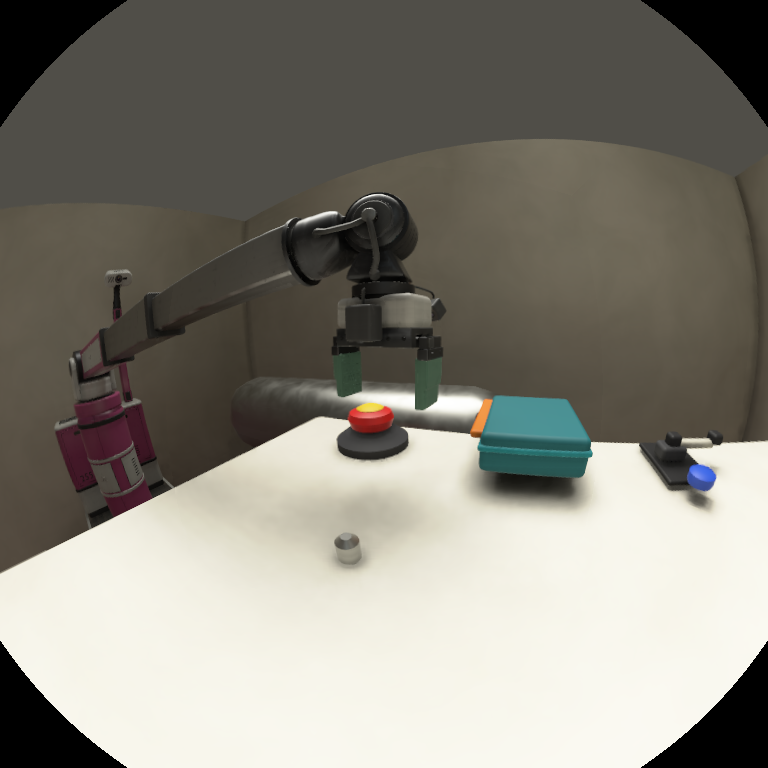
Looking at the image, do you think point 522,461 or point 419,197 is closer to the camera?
point 522,461

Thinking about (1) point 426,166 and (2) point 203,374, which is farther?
(2) point 203,374

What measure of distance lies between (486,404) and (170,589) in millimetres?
451

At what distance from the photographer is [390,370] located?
4.791ft

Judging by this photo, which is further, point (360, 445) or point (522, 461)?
point (360, 445)

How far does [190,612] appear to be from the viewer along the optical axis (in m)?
0.13

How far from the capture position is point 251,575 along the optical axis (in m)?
0.18

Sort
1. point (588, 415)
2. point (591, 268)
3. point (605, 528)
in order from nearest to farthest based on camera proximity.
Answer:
1. point (605, 528)
2. point (591, 268)
3. point (588, 415)

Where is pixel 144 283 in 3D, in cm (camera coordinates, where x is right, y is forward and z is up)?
(-141.5, 113.7, 59.4)

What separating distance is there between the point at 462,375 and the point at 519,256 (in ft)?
2.05

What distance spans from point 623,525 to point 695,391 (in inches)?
54.60

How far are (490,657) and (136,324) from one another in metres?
0.70

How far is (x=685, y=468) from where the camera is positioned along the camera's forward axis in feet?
0.68

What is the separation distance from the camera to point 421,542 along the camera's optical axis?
22.9 centimetres

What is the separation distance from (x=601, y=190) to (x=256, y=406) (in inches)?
65.74

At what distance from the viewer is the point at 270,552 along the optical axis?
215 mm

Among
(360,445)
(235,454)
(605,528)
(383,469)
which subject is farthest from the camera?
(235,454)

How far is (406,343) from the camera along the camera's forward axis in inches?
10.30

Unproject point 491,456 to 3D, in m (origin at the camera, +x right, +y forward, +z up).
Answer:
(0.120, 0.288, -0.081)

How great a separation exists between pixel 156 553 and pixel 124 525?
8.9cm

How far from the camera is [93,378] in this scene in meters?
0.63

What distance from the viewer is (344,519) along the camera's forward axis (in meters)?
0.27

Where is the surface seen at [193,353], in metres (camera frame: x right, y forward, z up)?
(-1.245, 1.518, 0.199)
